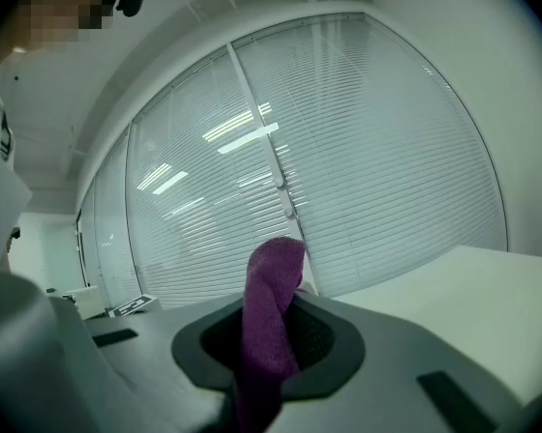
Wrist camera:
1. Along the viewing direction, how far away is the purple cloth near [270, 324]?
Around 6.4 centimetres
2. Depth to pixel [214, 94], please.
Around 66.5 centimetres
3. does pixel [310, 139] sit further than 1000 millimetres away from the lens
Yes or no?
No
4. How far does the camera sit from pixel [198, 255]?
Around 63.7 centimetres
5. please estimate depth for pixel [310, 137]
Around 51.8 centimetres
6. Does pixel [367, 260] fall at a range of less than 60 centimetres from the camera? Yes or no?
Yes
